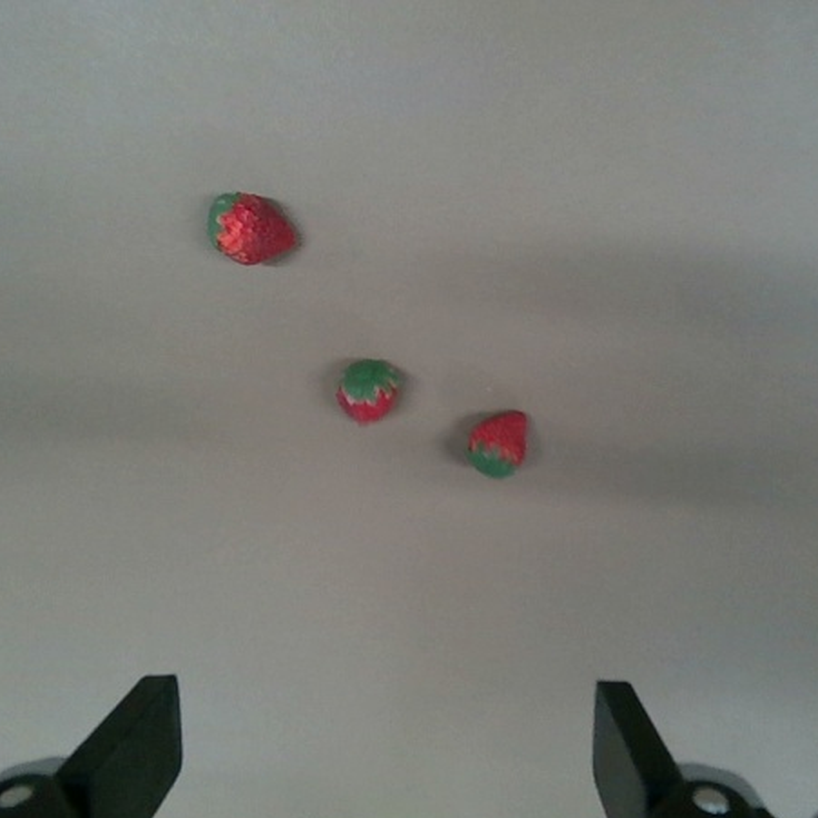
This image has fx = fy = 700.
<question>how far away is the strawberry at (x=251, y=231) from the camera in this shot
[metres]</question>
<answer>0.318 m</answer>
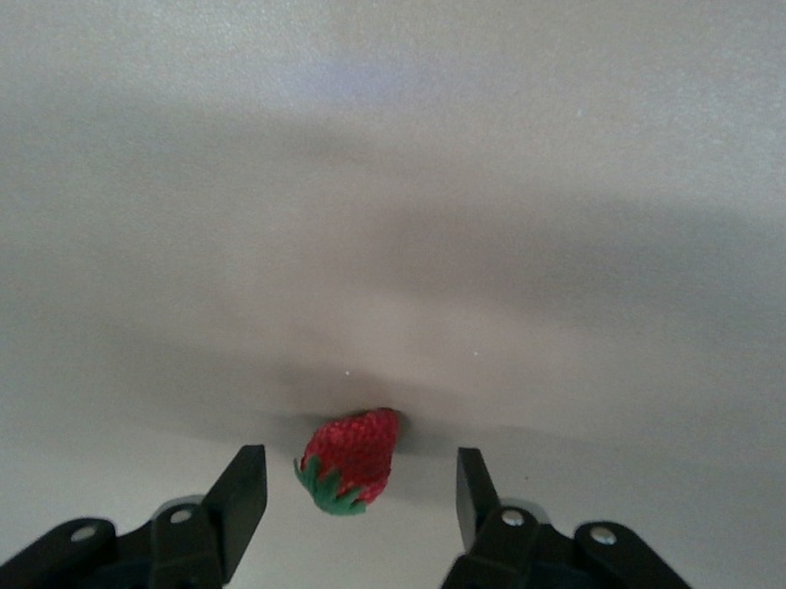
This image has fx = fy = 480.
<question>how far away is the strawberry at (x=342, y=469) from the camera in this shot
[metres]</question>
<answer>0.158 m</answer>
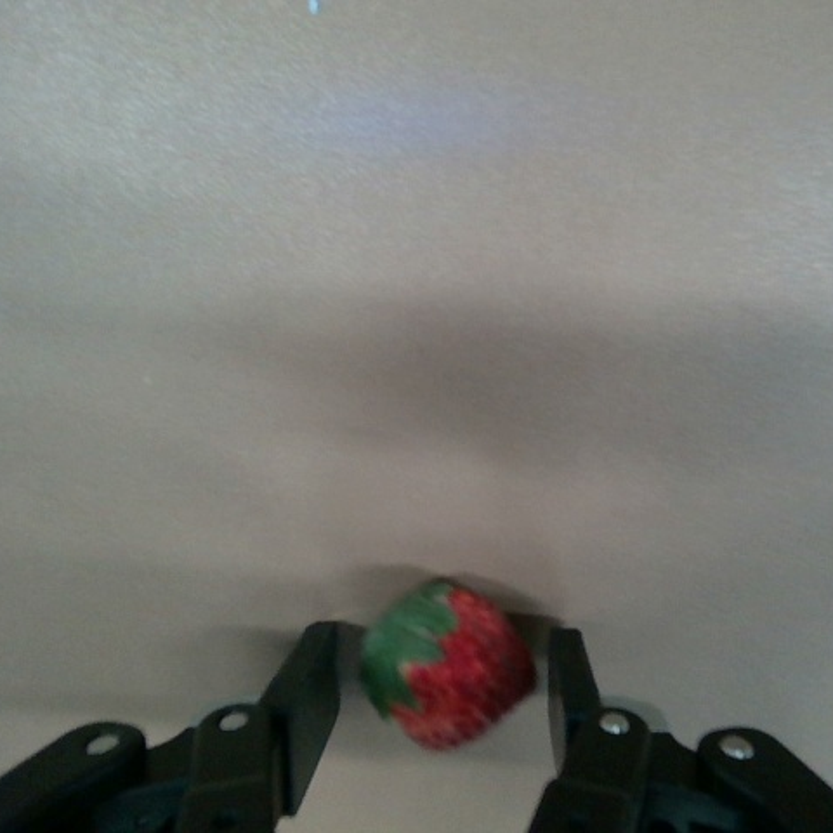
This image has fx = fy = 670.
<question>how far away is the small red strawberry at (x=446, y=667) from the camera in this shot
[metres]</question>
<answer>0.128 m</answer>
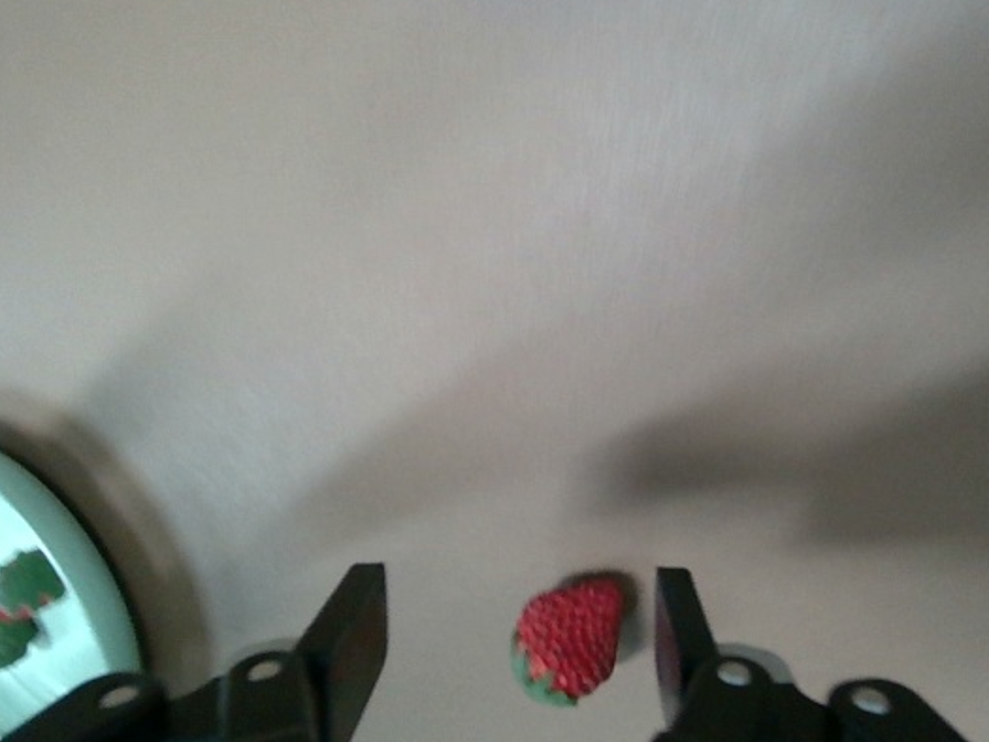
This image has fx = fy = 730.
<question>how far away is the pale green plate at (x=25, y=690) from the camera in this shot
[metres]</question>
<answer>0.396 m</answer>
